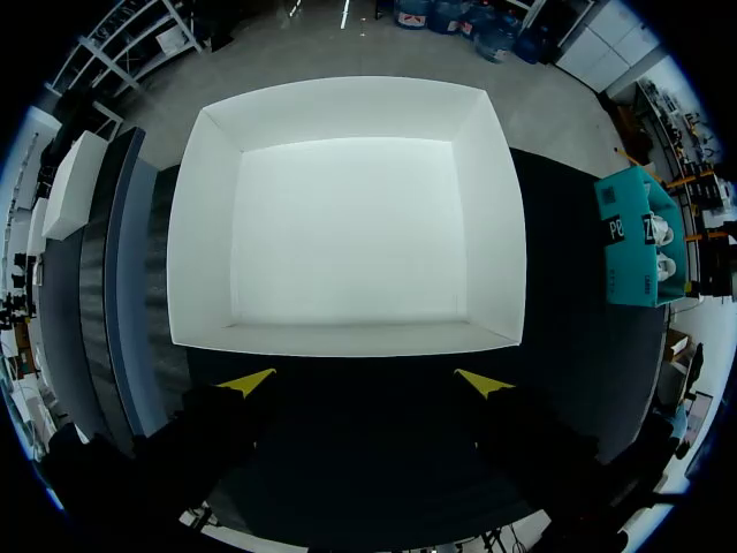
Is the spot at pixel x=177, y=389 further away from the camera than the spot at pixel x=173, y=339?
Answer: yes
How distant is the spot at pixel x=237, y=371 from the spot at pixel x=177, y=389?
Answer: approximately 18.2 centimetres
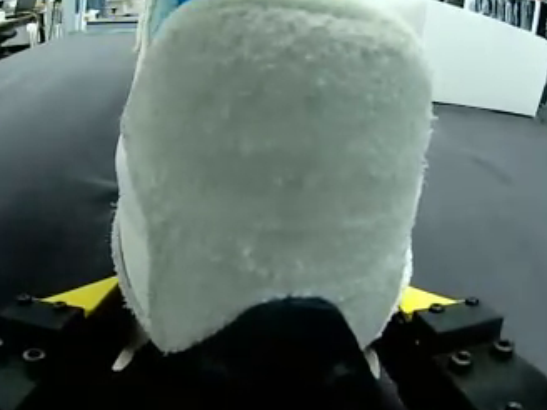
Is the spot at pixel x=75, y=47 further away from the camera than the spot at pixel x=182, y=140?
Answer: yes
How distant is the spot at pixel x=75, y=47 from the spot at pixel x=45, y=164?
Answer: approximately 51.3 centimetres
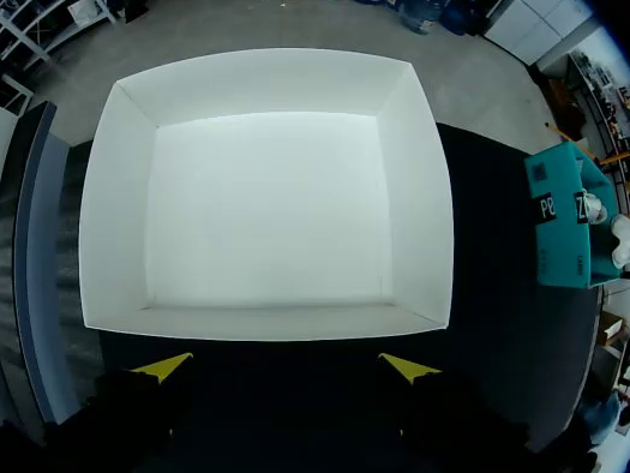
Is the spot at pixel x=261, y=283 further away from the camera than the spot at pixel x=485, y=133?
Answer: no
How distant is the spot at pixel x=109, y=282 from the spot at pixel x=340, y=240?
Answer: approximately 30.9 centimetres
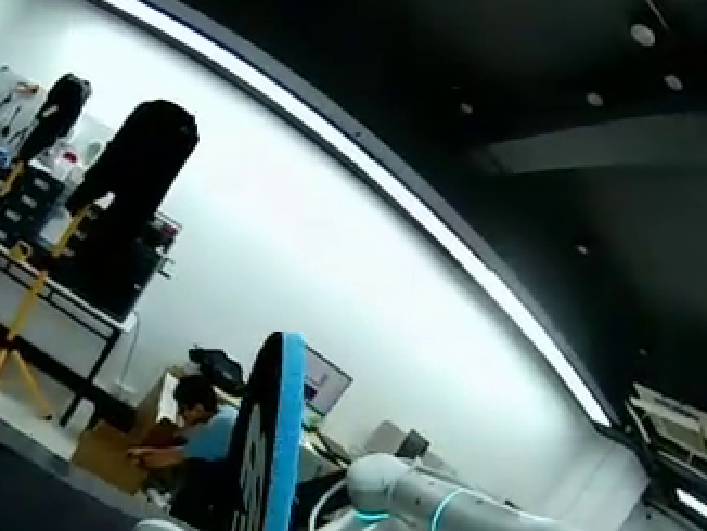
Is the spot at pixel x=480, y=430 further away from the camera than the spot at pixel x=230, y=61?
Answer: yes
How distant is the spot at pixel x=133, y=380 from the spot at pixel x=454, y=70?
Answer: approximately 309.1 centimetres
